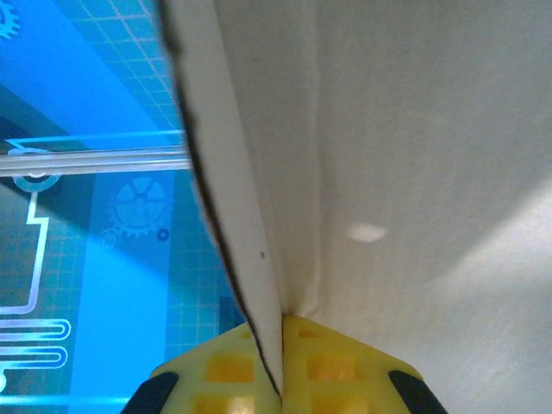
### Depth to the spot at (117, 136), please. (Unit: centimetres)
70.2 centimeters

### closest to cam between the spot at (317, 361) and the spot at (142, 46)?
The spot at (317, 361)

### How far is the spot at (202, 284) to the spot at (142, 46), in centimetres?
45.0 centimeters

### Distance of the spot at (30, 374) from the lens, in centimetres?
67.9 centimeters

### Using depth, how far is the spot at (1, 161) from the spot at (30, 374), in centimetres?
47.5 centimeters

